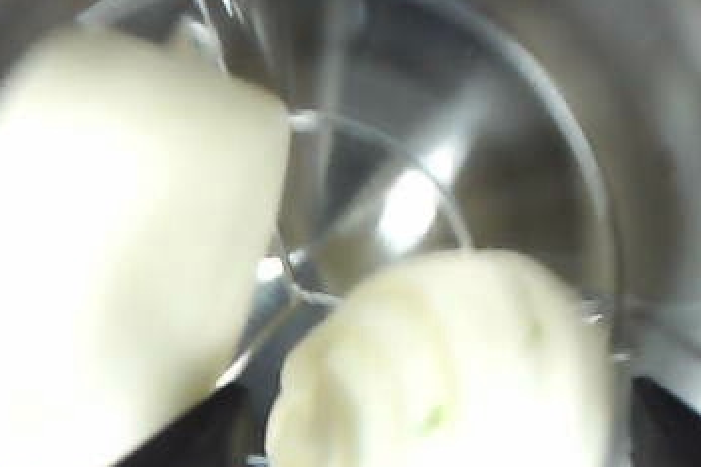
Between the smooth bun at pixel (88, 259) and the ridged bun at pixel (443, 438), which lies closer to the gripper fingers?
ridged bun
